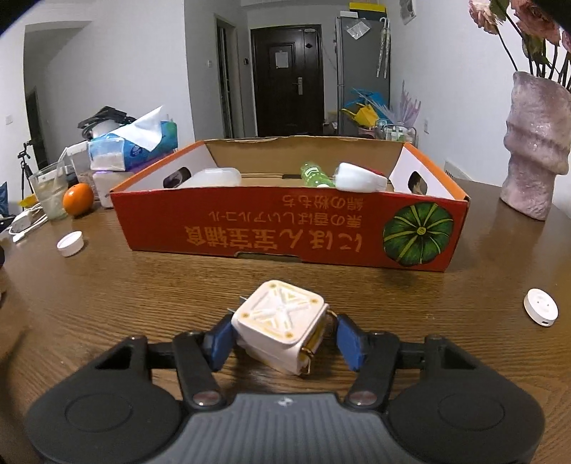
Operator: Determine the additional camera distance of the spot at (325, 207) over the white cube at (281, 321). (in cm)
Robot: 6.7 cm
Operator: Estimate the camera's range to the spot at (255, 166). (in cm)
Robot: 40.6 cm
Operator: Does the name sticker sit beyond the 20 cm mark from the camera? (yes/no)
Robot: not visible
